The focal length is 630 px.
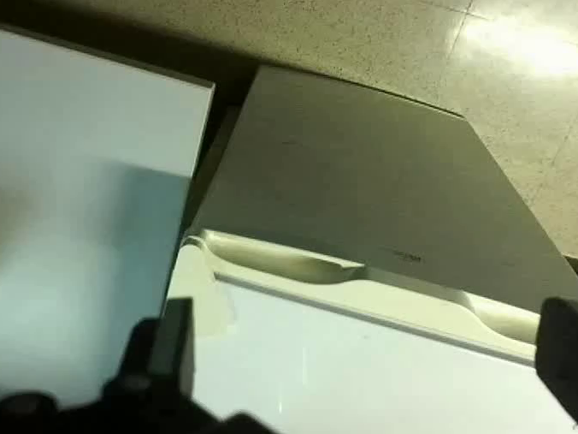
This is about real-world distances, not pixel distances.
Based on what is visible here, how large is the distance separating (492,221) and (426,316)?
0.896 ft

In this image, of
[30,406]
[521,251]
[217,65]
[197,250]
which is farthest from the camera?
[217,65]

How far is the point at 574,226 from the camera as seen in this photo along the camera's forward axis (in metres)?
1.47

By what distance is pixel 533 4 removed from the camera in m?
1.28

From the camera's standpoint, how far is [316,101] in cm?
119.9

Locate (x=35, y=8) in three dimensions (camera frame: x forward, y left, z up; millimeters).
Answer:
(1333, 540, 443)

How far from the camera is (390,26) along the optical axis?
130.9 centimetres

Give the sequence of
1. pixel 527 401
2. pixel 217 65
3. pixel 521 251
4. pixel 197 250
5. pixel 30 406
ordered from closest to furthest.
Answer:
pixel 30 406 < pixel 197 250 < pixel 527 401 < pixel 521 251 < pixel 217 65

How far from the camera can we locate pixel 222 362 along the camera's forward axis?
2.245 feet

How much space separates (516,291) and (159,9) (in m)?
0.97

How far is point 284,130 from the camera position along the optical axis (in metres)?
0.98

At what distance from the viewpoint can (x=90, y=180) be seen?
0.73m

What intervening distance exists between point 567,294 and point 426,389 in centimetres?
18.8

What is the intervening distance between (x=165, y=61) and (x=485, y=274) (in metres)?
0.92

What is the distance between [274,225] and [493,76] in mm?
853

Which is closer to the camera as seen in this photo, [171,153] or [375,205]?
[171,153]

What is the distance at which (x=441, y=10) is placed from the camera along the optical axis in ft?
4.24

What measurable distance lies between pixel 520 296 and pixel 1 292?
2.098ft

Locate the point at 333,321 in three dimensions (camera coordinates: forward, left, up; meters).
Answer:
(0.646, -0.046, -0.108)

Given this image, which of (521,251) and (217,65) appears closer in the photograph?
(521,251)

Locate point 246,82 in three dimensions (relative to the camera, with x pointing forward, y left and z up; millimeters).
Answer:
(1375, 93, 290)

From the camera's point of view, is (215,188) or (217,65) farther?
(217,65)

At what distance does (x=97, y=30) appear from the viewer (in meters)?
1.35
